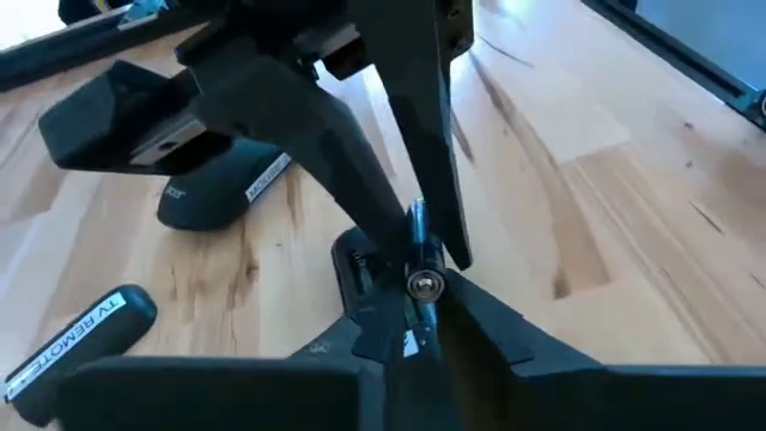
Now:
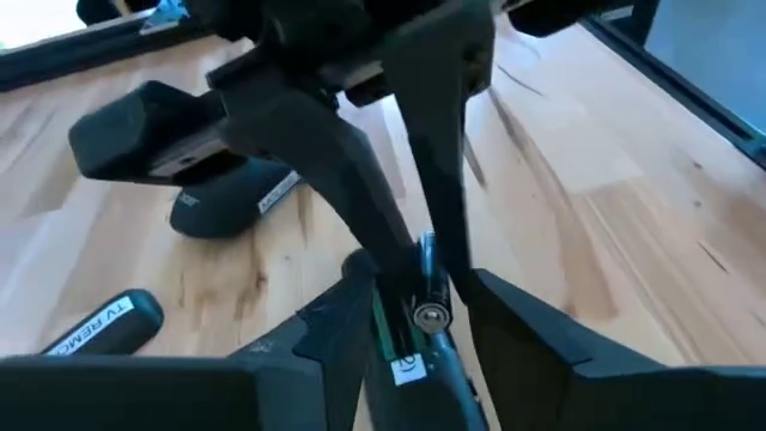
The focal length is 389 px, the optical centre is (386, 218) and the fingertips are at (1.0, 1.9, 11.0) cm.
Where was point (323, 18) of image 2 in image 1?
out of view
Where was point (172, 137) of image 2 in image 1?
[148, 122]
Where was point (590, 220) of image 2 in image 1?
[581, 189]
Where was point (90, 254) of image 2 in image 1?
[80, 254]
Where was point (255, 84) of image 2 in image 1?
[226, 56]
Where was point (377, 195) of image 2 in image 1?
[363, 165]
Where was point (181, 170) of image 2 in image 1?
[162, 158]
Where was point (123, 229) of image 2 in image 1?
[112, 227]
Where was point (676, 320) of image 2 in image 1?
[671, 283]
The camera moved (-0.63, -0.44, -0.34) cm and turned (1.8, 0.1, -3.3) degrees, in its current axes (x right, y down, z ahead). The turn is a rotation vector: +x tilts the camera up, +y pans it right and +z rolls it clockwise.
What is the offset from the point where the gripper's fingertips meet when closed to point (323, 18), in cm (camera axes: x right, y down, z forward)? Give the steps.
Match in image 1: out of view, so can't triangulate
Estimated depth ≈ 10.9 cm
Right of the camera = (x − centre x) × depth / focal length = (323 − 386) × 10.9 / 389 = -1.8 cm
Down from the camera = (y − centre y) × depth / focal length = (18 − 218) × 10.9 / 389 = -5.6 cm
From the fingertips = (right, down, depth) − fingertips = (-1.8, -5.6, 10.9) − (1.0, 1.9, 11.0) = (-2.8, -7.5, -0.1) cm
Between the fingers? no
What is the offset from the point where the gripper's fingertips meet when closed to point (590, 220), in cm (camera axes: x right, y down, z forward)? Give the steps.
Match in image 1: (581, 189)
Lens distortion: small
With the camera's turn undone = (581, 189) rotated by (-1.8, -0.1, 3.3) degrees = (581, 212)
Disparity in x = 581 − 590 = -9 px, too small to triangulate
Estimated depth ≈ 19.7 cm
Right of the camera = (x − centre x) × depth / focal length = (590 − 386) × 19.7 / 389 = 10.3 cm
Down from the camera = (y − centre y) × depth / focal length = (220 − 218) × 19.7 / 389 = 0.1 cm
From the fingertips = (right, down, depth) − fingertips = (10.3, 0.1, 19.7) − (1.0, 1.9, 11.0) = (9.3, -1.8, 8.7) cm
Between the fingers? no
